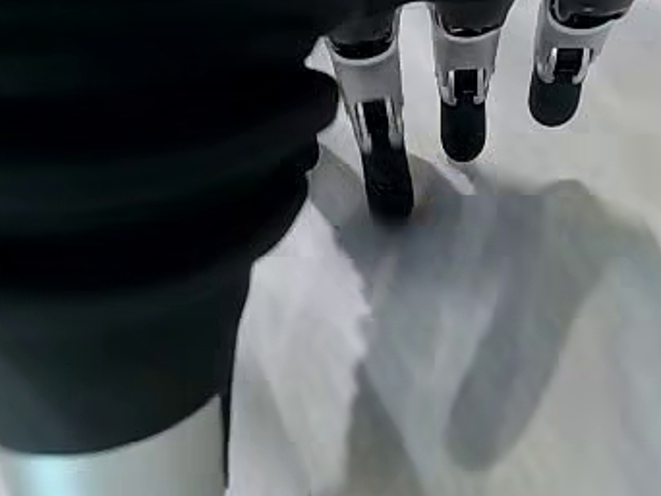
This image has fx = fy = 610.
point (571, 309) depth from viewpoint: 121 mm
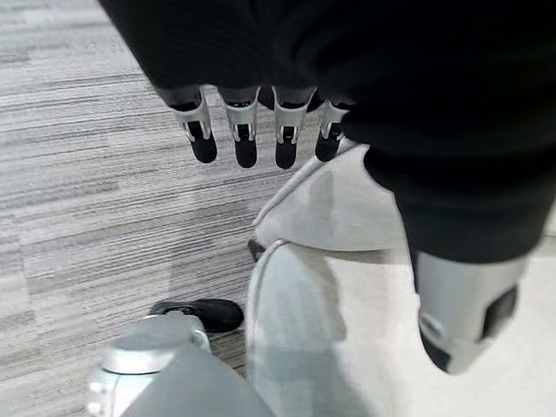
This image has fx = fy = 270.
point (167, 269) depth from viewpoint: 576 mm
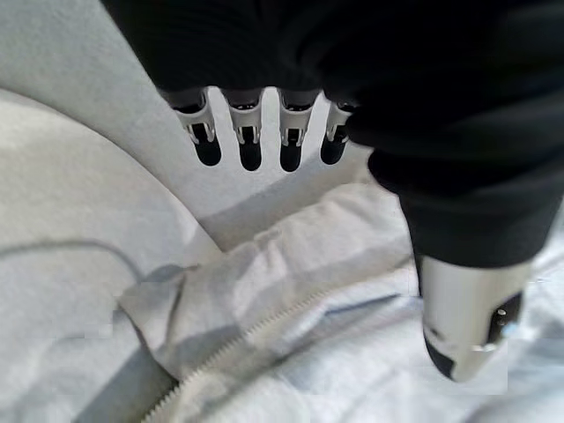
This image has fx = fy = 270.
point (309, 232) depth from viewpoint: 204 mm
